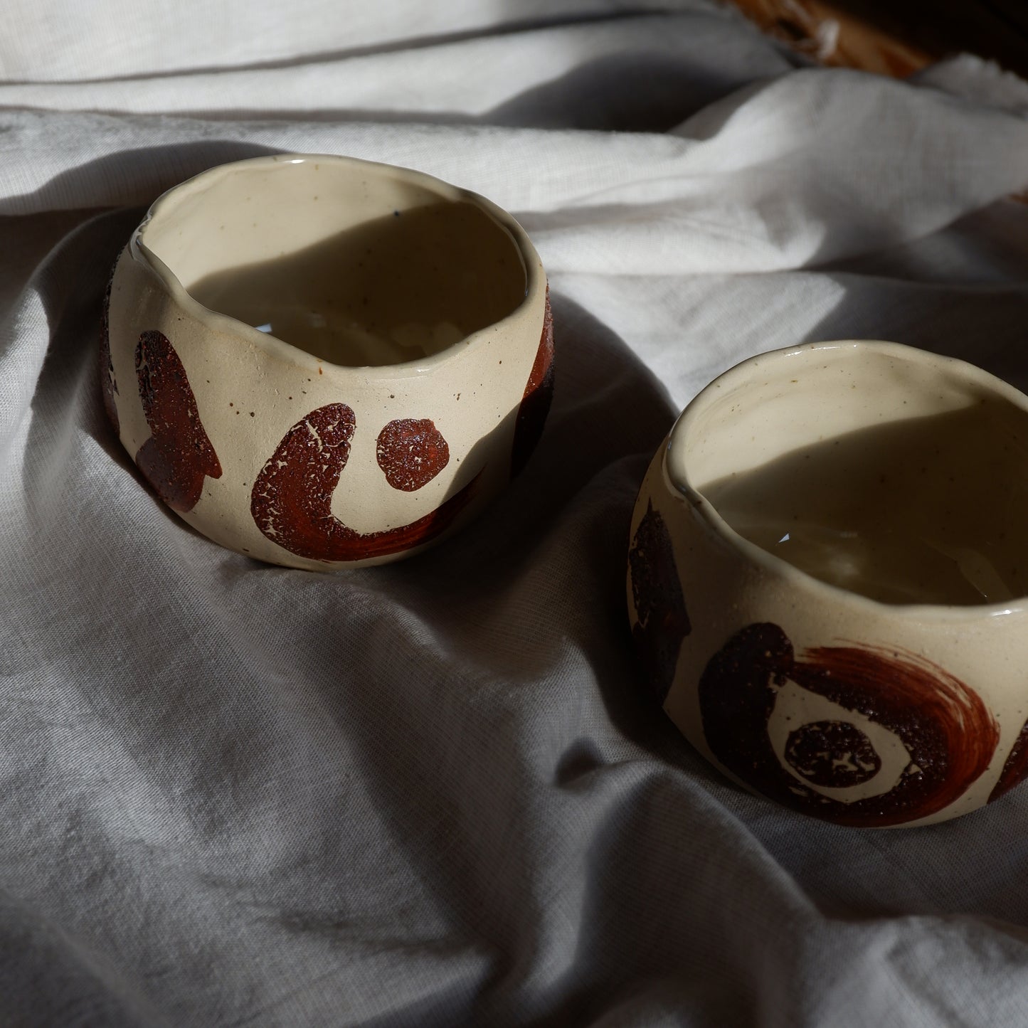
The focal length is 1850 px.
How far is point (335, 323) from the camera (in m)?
0.483
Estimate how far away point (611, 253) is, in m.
0.509
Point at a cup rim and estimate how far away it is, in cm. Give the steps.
Position in the image: (289, 348)
Endpoints: (129, 242), (545, 283)
Apparent size = √((545 - 129)² + (283 - 242)²) = 418 px
Physical size ≈ 9.2 cm
Depth = focal length × physical size / apparent size = 1850 × 9.2 / 418 = 40.7 cm
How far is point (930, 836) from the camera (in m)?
0.383
